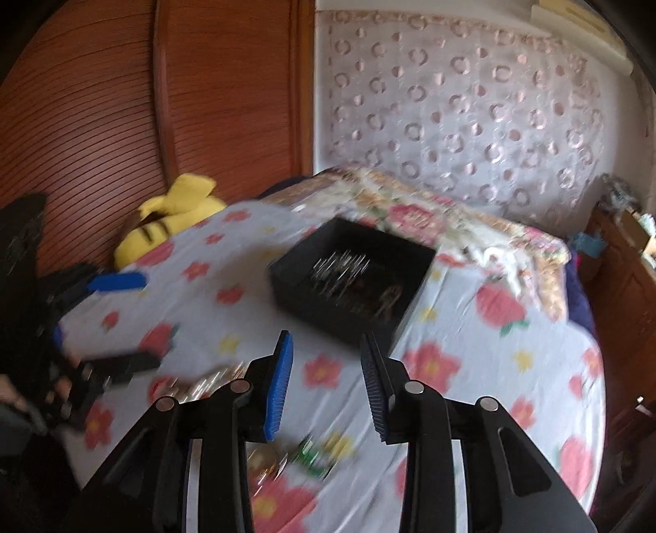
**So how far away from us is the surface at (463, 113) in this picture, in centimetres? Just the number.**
135.0

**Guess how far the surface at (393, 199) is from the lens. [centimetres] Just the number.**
114.2

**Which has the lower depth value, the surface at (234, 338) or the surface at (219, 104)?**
surface at (234, 338)

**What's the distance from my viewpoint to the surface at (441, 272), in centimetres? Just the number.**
31.0

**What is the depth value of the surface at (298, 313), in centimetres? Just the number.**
23.7

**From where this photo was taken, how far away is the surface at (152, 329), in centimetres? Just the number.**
23.2

